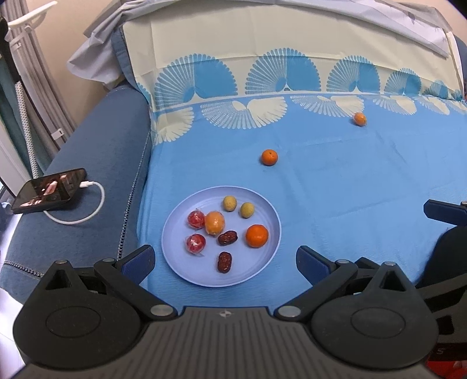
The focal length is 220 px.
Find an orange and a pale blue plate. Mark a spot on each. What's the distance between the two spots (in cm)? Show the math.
Orange: pixel (257, 235), depth: about 33.9 cm
Pale blue plate: pixel (264, 204), depth: about 38.8 cm
Offset in the image plane: about 5.2 cm
Depth offset = 38.8 - 33.9 = 4.9 cm
Distance = sqrt(offset in the image plane^2 + depth offset^2) = sqrt(5.2^2 + 4.9^2) = 7.1 cm
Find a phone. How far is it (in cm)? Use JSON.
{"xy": [49, 193], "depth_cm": 25.8}
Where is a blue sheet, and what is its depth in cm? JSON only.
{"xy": [350, 186], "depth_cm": 40.7}
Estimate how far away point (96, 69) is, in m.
0.552
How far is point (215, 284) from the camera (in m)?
0.306
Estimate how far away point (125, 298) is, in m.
0.064
